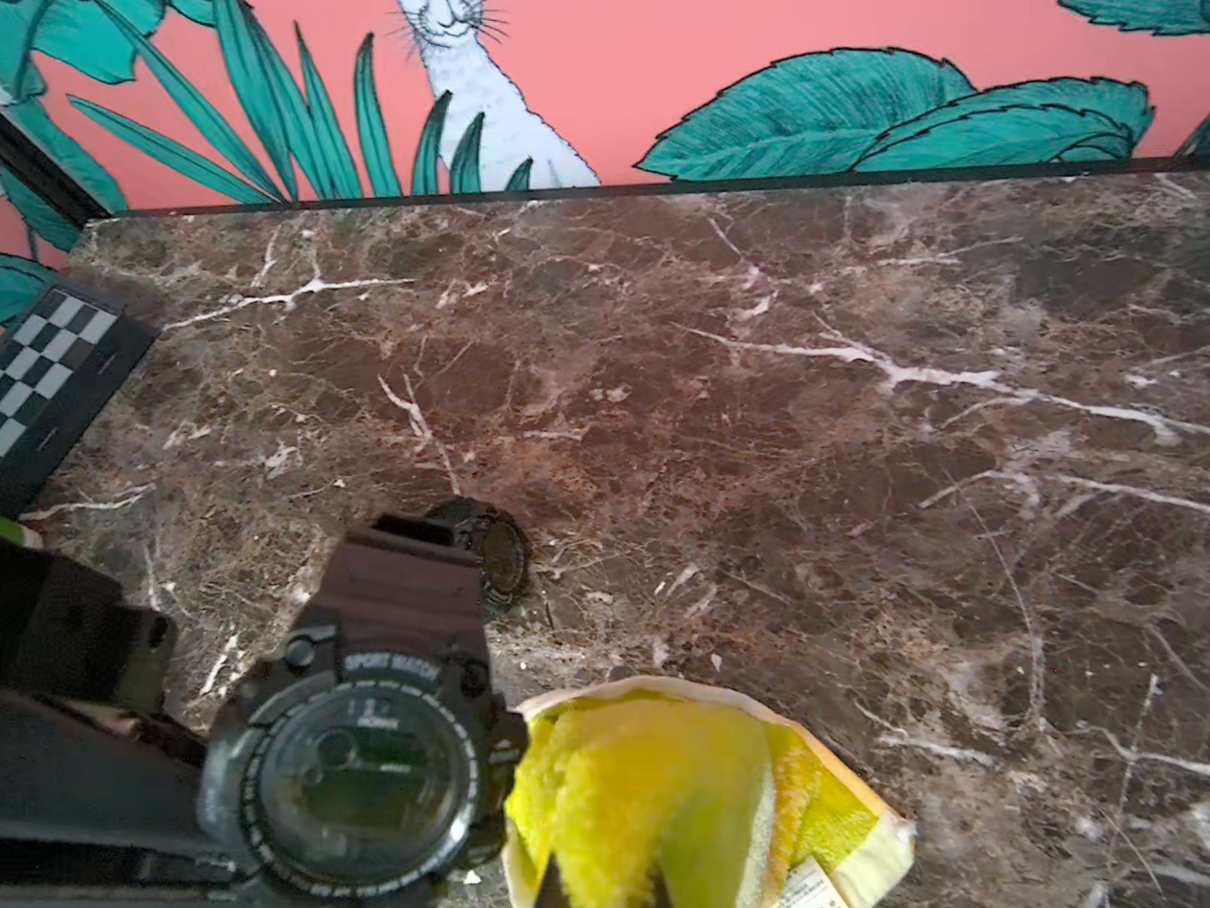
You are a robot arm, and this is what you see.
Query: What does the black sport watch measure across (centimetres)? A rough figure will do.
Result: 5cm.
